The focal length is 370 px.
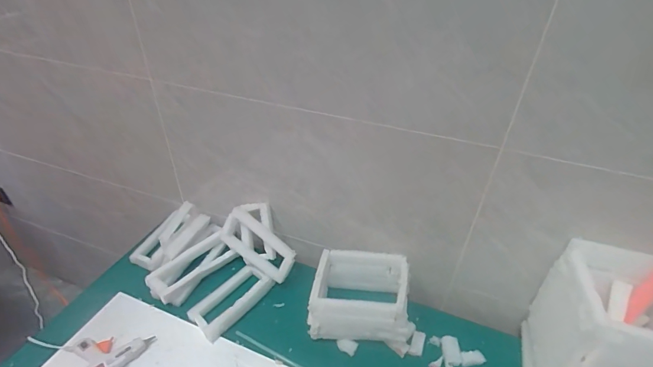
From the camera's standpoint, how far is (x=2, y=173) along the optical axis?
4.750 feet

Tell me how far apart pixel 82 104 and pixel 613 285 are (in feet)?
4.455

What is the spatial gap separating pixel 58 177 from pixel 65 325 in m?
0.755

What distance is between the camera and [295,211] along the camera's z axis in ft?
3.353

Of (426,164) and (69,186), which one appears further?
(69,186)

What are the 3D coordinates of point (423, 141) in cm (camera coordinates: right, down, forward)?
(20.0, -8.6, 76.0)

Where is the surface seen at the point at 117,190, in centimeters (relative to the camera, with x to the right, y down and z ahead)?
(-69.0, 2.4, 121.6)

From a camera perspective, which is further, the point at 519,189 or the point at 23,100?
the point at 23,100

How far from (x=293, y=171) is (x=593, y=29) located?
2.170 ft

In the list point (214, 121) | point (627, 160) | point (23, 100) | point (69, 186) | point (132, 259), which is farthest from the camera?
point (69, 186)

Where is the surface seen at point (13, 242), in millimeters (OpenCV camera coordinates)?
(-1450, 275, 1706)

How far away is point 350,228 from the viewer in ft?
3.223

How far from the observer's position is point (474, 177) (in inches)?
29.45

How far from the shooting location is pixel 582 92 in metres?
0.601

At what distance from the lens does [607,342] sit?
23.10 inches

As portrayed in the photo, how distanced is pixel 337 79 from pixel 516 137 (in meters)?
0.353

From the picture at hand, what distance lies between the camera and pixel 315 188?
38.29 inches

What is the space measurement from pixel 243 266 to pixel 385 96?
0.578 meters

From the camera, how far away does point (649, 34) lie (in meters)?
0.531

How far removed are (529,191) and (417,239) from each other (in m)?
0.283

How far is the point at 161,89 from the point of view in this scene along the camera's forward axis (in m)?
0.905

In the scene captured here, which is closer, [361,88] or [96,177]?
[361,88]

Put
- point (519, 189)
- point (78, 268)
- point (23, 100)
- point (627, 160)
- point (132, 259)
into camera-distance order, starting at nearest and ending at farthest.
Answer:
point (627, 160)
point (519, 189)
point (132, 259)
point (23, 100)
point (78, 268)
